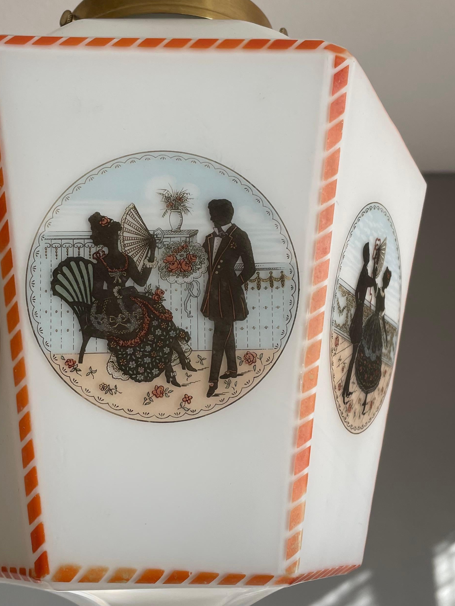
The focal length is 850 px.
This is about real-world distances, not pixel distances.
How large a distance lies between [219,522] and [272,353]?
0.10 metres

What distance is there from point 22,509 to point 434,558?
52.6 inches

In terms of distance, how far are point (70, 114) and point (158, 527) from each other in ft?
0.83

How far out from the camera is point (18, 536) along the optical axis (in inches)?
20.6

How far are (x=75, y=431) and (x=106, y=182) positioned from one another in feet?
0.50

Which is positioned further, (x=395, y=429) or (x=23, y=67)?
(x=395, y=429)

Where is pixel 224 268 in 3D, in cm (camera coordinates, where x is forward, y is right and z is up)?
(51, 0, 2)

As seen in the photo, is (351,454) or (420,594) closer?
(351,454)

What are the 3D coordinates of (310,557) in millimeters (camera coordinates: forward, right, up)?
(537, 52, -160)

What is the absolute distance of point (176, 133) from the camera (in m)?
0.51

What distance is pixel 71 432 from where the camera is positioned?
515mm

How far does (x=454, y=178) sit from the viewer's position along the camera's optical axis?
1848 mm

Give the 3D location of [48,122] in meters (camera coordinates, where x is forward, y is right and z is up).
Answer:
(0.52, -0.11, 0.11)

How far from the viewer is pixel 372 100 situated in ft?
1.84

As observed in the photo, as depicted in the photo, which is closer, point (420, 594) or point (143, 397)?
point (143, 397)

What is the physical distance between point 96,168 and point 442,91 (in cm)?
113

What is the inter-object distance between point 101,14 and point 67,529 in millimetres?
355

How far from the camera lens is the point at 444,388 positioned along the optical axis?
1.77 meters

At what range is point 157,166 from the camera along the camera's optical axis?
51 cm

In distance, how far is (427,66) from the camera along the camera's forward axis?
1419 millimetres

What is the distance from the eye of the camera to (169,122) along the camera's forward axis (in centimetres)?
51
